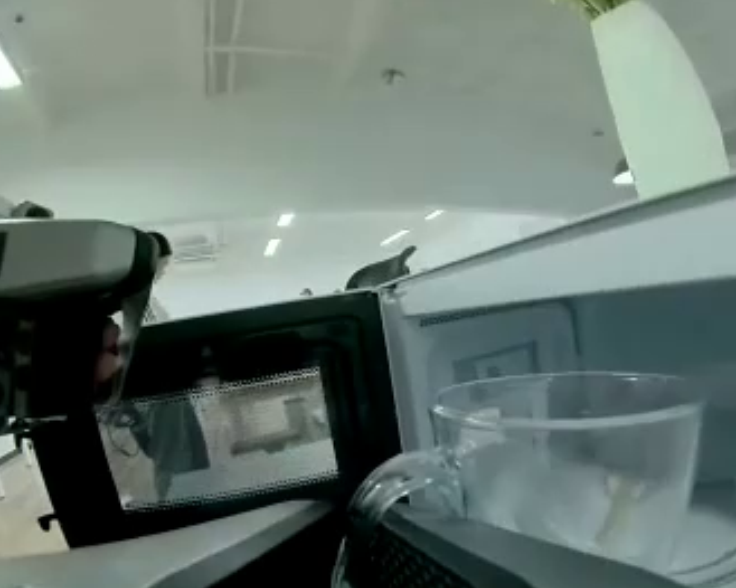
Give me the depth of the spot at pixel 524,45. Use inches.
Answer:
115 inches.
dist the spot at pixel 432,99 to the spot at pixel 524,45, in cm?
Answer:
114 centimeters.
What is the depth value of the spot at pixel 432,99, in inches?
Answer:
144 inches.
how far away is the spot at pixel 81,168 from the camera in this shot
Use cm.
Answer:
245 centimeters.
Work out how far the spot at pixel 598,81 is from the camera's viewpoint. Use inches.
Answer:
132 inches.
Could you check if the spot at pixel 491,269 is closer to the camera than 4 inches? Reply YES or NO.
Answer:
NO.
